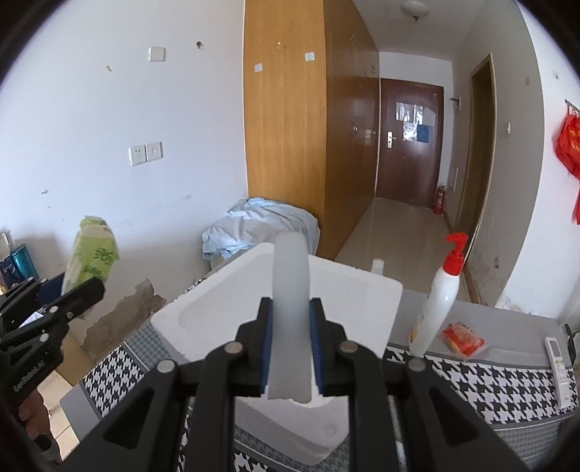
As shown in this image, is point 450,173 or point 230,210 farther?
point 450,173

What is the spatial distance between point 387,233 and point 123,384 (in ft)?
8.367

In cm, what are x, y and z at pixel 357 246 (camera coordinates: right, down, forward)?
(65.5, 10.1, 212.4)

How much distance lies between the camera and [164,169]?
3.230ft

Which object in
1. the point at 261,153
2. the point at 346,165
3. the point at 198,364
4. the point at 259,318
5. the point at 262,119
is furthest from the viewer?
the point at 346,165

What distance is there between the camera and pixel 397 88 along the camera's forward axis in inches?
105.81

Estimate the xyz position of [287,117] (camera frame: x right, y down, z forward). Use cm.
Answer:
(-1.3, -73.0, 125.5)

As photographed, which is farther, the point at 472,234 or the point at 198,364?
the point at 472,234

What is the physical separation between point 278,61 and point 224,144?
2.119 feet

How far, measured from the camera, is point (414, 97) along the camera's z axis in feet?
8.588

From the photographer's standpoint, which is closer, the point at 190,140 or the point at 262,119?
the point at 190,140

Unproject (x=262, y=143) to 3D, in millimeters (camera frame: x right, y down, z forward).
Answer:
(-185, -616, 1416)

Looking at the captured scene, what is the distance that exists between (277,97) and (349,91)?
62.7cm

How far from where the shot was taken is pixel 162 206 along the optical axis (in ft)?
3.359

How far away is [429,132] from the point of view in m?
2.739

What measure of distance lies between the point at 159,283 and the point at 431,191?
374.0cm

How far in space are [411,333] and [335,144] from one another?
4.295 ft

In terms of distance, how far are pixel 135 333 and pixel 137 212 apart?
0.782 metres

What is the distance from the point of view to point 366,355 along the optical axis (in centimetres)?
7.2

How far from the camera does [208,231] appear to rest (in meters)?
1.281

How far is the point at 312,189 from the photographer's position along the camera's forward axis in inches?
54.47

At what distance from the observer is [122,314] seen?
863 millimetres

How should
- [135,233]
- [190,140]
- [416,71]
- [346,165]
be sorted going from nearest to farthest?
[135,233] < [190,140] < [346,165] < [416,71]
